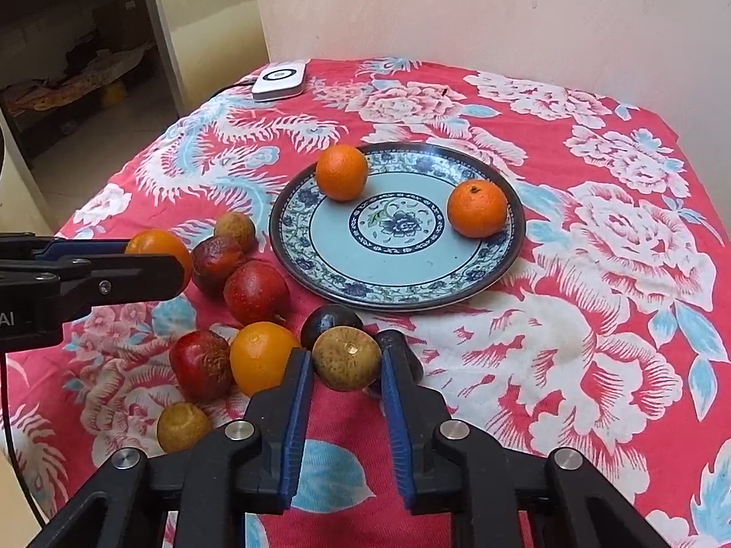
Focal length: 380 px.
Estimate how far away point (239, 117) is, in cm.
37.4
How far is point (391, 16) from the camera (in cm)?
40.7
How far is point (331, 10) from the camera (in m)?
0.42
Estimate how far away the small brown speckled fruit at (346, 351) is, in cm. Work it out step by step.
Physical size ~ 2.2 cm
Edges: (346, 326), (346, 391)
Apparent size = 391 - 326 = 65 px
Distance from the camera = focal length * physical size / apparent size = 380 * 2.2 / 65 = 12.9 cm
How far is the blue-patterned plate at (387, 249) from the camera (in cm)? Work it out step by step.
Physical size ~ 14.6 cm
Edges: (270, 227), (524, 227)
Apparent size = 524 - 270 = 254 px
Distance from the camera = focal length * physical size / apparent size = 380 * 14.6 / 254 = 21.8 cm
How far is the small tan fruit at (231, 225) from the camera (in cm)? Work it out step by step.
Physical size ~ 2.6 cm
Edges: (218, 218), (256, 239)
Apparent size = sqrt((256 - 218)**2 + (239 - 218)**2) = 43 px
Distance from the camera = focal length * physical size / apparent size = 380 * 2.6 / 43 = 23.0 cm
